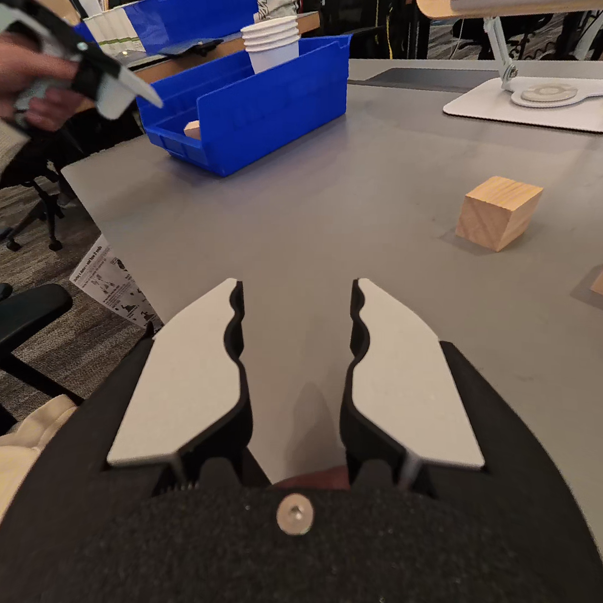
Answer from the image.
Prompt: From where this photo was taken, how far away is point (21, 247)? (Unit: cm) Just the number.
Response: 208.1

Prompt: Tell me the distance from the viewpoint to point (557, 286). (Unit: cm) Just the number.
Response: 21.6

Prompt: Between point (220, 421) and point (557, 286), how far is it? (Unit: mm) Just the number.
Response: 250

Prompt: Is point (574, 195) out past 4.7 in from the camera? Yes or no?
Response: Yes.

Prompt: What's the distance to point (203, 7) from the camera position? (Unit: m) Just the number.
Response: 0.767

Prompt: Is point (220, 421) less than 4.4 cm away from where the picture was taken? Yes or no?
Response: No.

